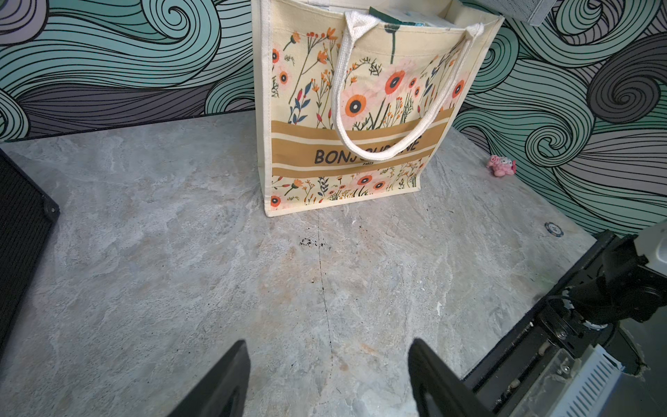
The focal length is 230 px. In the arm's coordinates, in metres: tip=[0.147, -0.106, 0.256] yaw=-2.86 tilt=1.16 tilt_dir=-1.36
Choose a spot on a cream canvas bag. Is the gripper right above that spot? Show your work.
Cream canvas bag: pixel (353, 108)
Going straight down, the gripper lands at: (295, 393)
Gap right in the picture ~ 0.040 m
Gap up in the picture ~ 0.274 m
Picture right, in the arm's axes = (cos(yaw), sin(yaw)) = (cos(-2.86), sin(-2.86)) = (-0.961, -0.278)
Picture up, in the arm's axes = (-sin(yaw), cos(yaw)) = (0.278, -0.961)
Move = gap right * picture right + gap up * picture up = 0.040 * (-0.961, -0.278) + 0.274 * (0.278, -0.961) = (0.038, -0.274) m
Target = tip + move = (0.147, -0.106) + (0.038, -0.274) = (0.185, -0.380) m
Distance to move = sqrt(0.038**2 + (-0.274)**2) = 0.277 m
Lined up (within 0.02 m)? 0.277 >= 0.02, so no
